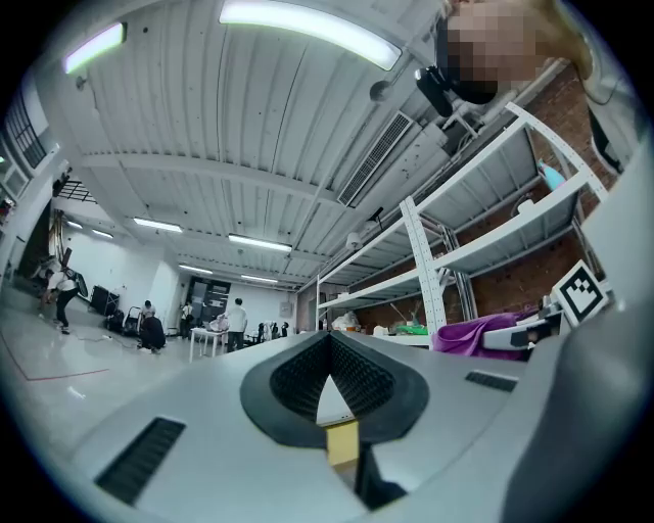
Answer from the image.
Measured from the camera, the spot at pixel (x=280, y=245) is 2868 millimetres away.
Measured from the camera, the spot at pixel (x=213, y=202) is 2290 millimetres away.
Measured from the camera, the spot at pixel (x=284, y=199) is 2349 millimetres away.
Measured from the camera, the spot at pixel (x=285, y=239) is 3449 millimetres away.
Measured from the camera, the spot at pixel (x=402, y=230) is 1251 millimetres away.
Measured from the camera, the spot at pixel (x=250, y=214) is 2632 millimetres away.
